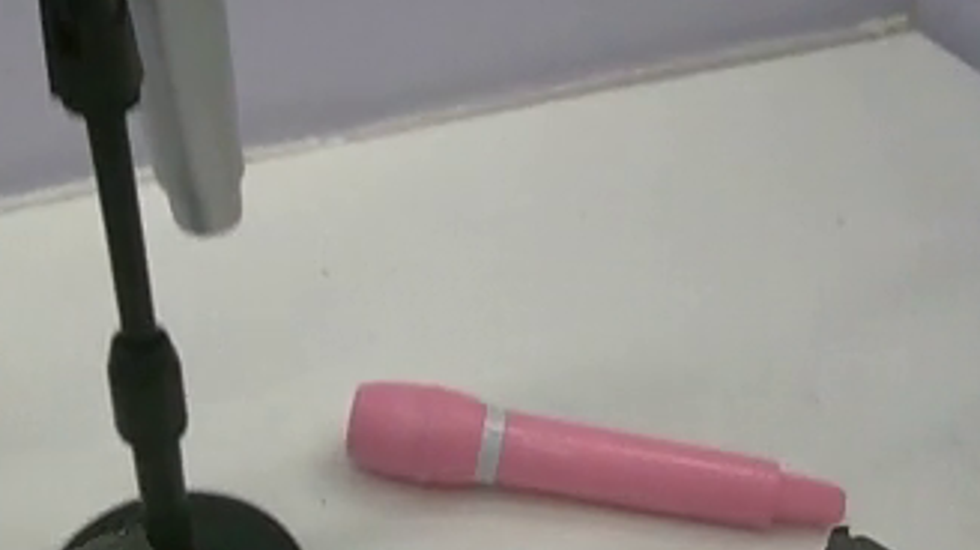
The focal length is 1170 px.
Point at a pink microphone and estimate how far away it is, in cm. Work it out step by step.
Position in the image: (431, 434)
Opposite edges: (352, 422), (844, 504)
Size in the image = √((844 - 352)² + (504 - 422)²) = 499 px
True size ≈ 23.4 cm
Distance from the camera = focal length × true size / size in the image = 1170 × 23.4 / 499 = 54.9 cm
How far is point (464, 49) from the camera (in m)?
0.791
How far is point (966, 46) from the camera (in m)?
0.987
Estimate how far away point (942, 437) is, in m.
0.625
